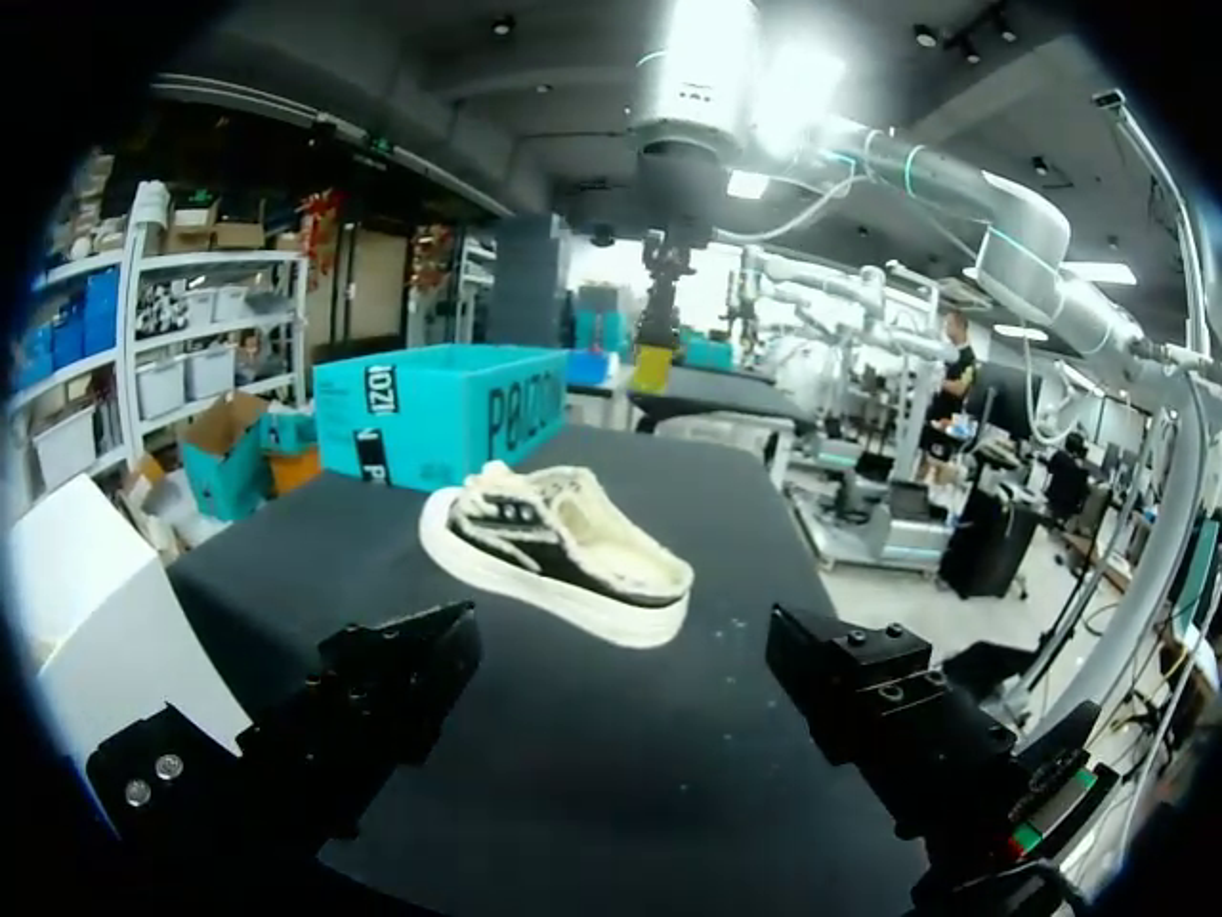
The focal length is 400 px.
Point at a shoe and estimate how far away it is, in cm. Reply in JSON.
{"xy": [541, 539], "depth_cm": 28.1}
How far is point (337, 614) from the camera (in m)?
0.25
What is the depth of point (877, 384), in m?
3.38
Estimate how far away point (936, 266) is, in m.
4.39
